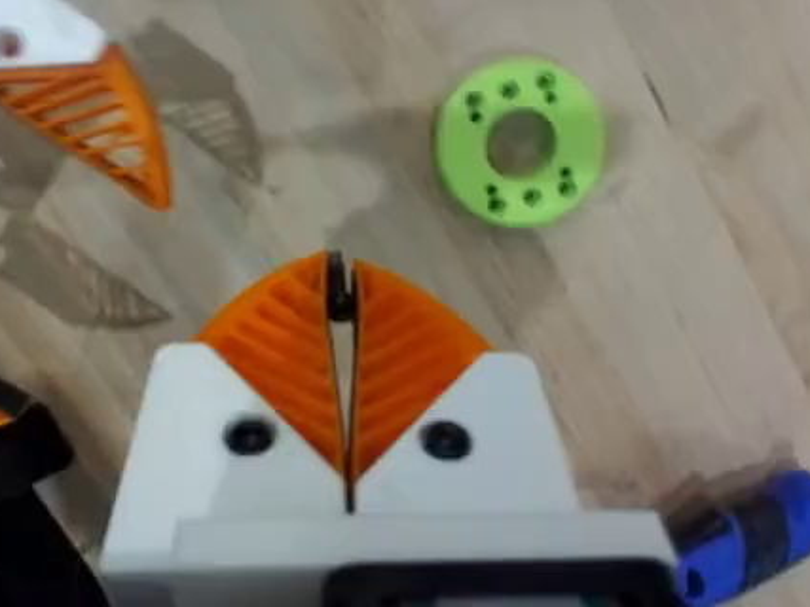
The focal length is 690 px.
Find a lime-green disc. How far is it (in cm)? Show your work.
Location: (520, 139)
Edge pixels: (460, 202), (580, 83)
Apparent size = √((580 - 460)² + (202 - 83)²) = 169 px
Physical size ≈ 8.7 cm
Depth = focal length × physical size / apparent size = 690 × 8.7 / 169 = 35.5 cm
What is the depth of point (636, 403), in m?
0.415
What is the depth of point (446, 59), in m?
0.381
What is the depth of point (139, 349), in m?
0.427
